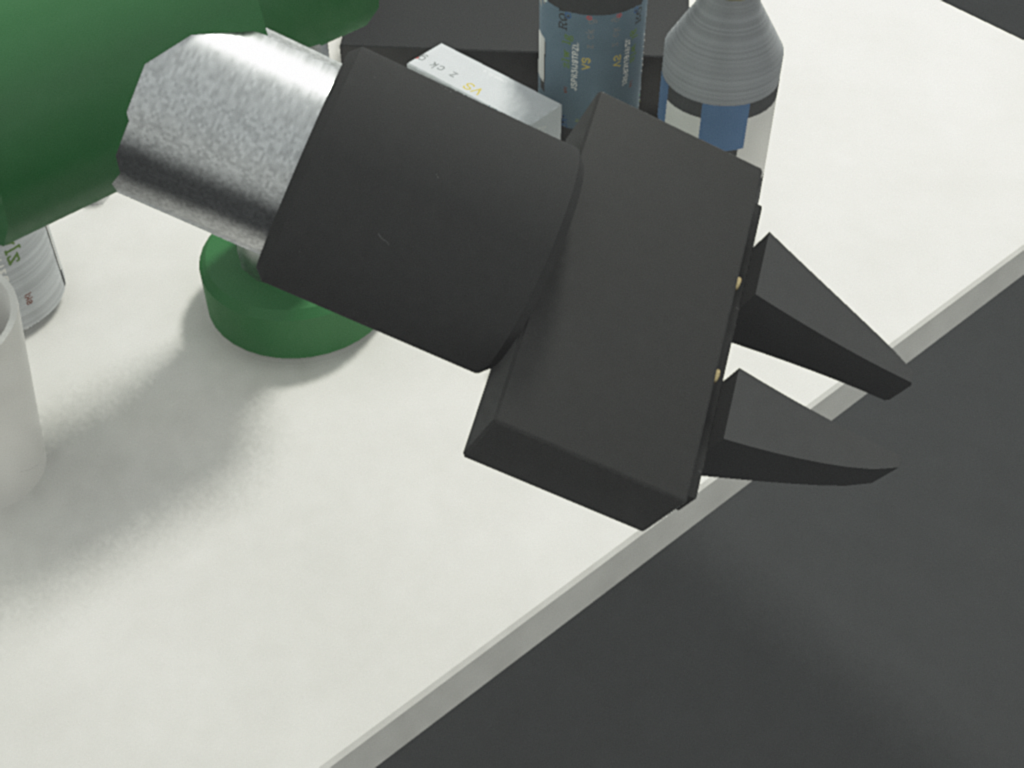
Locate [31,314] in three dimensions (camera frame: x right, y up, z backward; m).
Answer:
(-0.254, 0.037, -0.708)

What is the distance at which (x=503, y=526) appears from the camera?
0.627 meters

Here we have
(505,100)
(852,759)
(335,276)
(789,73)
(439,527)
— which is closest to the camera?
(335,276)

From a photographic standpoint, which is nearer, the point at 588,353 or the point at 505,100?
the point at 588,353

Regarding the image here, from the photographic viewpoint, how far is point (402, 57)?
82.8cm

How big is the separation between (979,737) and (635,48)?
33.05 inches

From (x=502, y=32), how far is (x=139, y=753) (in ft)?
1.610

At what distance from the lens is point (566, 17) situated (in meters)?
0.727

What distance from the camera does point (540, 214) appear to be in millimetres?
364

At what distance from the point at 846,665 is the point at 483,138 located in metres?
1.086

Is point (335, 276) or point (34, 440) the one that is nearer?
point (335, 276)

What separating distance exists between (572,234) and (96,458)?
1.162ft

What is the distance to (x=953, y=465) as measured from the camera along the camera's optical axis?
151.7 centimetres

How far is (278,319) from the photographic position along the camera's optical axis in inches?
26.71

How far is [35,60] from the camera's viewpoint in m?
0.333

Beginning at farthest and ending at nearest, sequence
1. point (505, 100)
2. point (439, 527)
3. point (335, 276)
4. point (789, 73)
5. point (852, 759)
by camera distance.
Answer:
point (852, 759) → point (789, 73) → point (505, 100) → point (439, 527) → point (335, 276)

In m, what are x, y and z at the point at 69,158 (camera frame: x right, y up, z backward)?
(-0.115, 0.058, -0.347)

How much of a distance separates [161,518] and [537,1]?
1.395 feet

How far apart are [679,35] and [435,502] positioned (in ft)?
0.902

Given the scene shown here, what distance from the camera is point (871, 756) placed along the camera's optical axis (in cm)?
126.8

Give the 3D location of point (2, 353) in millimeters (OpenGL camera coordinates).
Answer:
(-219, 13, -574)

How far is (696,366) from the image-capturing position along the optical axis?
388 mm
